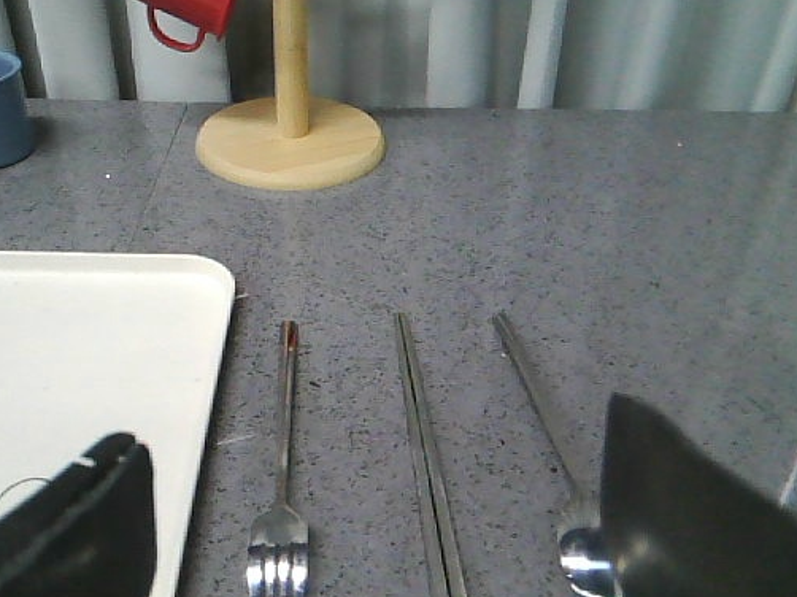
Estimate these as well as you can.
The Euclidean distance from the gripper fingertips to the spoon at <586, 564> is 9 in.
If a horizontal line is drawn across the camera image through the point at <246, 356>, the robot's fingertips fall below it.
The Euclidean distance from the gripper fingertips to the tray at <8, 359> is 14 in.
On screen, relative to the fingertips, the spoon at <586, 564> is lower.
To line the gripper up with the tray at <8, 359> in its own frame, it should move 8 in left and 5 in down.
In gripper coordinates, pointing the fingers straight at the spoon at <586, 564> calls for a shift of 3 in right and 6 in down.
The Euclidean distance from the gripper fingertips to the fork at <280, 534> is 9 in.
